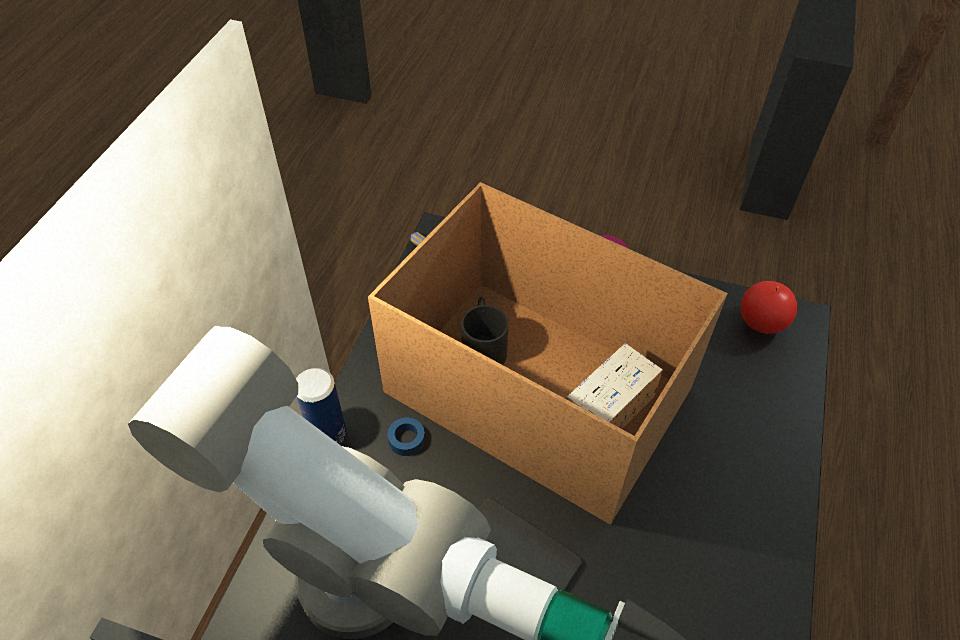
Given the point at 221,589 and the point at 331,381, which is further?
the point at 221,589

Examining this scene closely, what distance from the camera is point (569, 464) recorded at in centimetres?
100.7

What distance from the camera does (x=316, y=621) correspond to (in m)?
0.944

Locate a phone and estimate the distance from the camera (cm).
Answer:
[529, 546], 102.7 cm

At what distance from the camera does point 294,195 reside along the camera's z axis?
2.417m

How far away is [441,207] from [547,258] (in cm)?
126.2

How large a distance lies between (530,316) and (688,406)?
11.07 inches

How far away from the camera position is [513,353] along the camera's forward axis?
4.020 ft

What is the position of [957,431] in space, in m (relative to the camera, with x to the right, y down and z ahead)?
(1.150, 0.269, 1.913)

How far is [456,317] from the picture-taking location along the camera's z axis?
126.9 cm

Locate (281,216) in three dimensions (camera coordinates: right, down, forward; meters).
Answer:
(-0.383, -0.200, 1.532)

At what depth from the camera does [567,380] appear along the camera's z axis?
1.195 metres

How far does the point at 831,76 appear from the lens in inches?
77.99

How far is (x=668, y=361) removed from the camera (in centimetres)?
117.0

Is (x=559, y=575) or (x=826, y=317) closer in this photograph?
(x=559, y=575)

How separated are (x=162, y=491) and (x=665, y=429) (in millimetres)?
850

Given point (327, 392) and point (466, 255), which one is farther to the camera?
point (466, 255)

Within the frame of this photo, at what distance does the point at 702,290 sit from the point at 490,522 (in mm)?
412

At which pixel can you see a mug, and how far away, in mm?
(486, 328), 1226 mm
